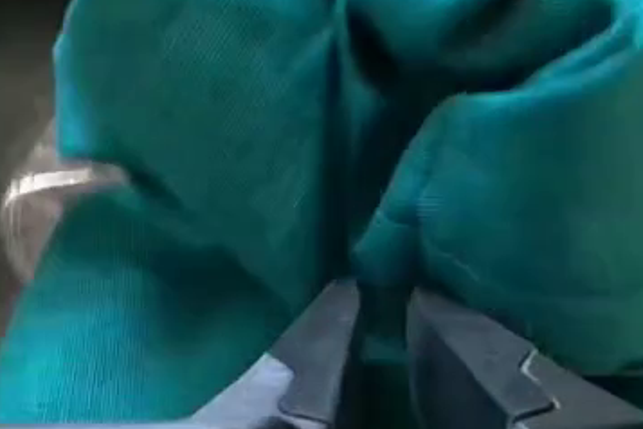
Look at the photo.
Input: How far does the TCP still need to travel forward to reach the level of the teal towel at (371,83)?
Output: Still 2.1 centimetres.
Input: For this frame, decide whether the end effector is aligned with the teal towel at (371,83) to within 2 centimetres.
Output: No
